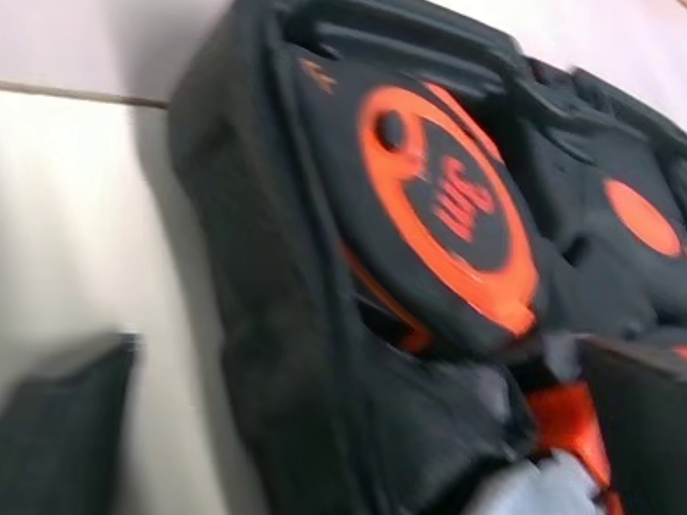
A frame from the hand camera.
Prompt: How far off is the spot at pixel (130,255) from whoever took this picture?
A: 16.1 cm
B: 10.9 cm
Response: B

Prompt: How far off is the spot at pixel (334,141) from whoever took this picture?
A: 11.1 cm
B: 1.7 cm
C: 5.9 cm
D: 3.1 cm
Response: A

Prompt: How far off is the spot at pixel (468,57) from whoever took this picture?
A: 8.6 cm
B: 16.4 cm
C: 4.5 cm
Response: B

